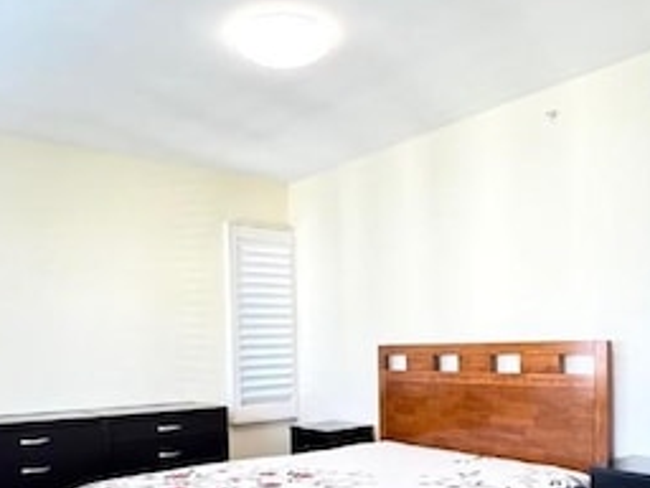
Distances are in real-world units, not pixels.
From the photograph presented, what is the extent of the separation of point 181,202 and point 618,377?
11.1ft

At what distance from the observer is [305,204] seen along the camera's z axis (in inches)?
233

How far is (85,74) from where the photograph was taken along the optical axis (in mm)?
3767

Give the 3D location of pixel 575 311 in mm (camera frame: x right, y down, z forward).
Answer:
(1373, 392, 3786)

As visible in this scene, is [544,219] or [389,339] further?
[389,339]

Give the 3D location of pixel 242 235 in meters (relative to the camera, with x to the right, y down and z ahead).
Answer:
(-0.65, -0.02, 5.69)

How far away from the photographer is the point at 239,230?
18.6ft

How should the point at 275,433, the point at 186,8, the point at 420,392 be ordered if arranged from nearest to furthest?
the point at 186,8 < the point at 420,392 < the point at 275,433

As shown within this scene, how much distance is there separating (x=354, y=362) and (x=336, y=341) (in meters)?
0.27

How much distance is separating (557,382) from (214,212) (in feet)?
9.91

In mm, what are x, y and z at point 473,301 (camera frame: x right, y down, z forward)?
(939, 389, 4370)

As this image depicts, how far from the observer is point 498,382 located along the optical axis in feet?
13.1

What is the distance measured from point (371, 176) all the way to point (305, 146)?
1.82 feet

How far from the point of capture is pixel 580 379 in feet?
11.7

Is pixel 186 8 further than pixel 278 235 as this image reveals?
No

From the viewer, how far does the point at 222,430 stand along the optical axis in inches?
184

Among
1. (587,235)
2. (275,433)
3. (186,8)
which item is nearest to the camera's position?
(186,8)

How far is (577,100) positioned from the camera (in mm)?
3920

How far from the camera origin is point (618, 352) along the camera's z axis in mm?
3547

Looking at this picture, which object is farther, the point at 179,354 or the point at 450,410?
the point at 179,354

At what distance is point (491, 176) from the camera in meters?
4.38

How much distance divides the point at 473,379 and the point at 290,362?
2.04m

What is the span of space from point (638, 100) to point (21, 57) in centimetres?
301
